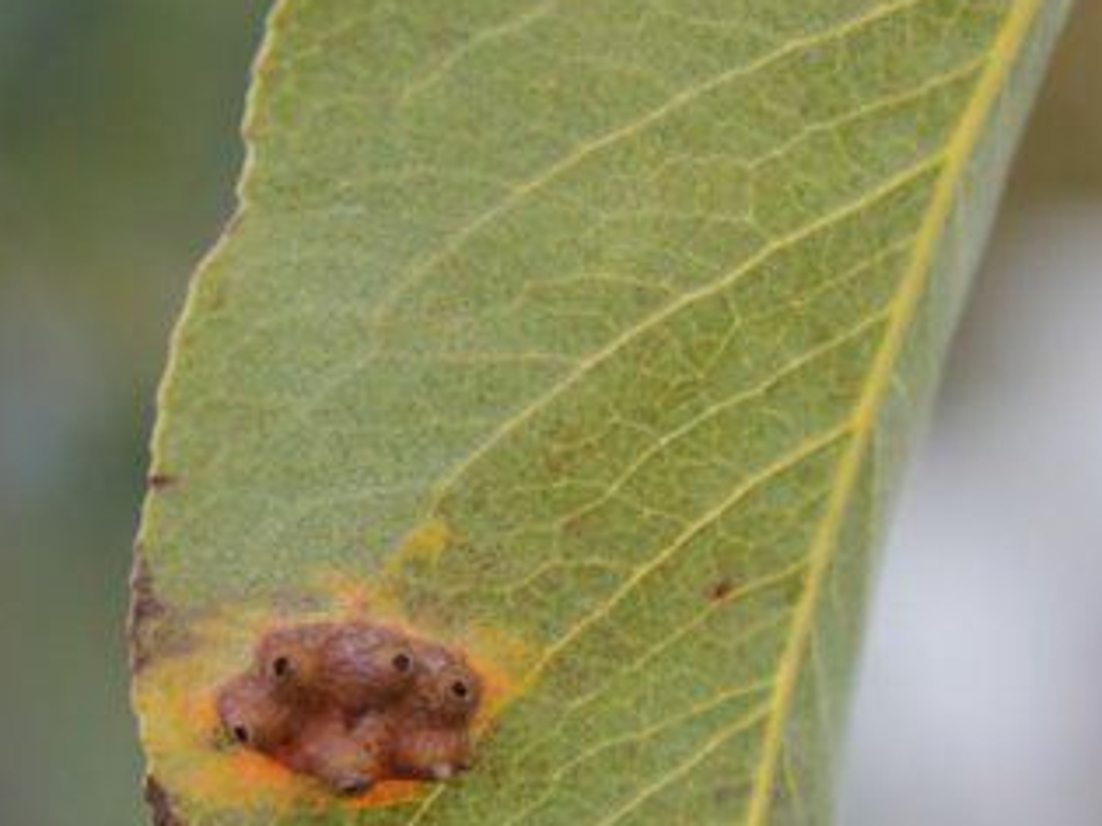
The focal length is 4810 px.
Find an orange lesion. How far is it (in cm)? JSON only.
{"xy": [271, 771], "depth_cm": 16.2}
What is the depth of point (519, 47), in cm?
15.6
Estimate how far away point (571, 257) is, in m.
0.157
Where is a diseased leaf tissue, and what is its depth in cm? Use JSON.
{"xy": [355, 705], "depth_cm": 15.5}
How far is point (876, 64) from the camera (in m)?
0.160
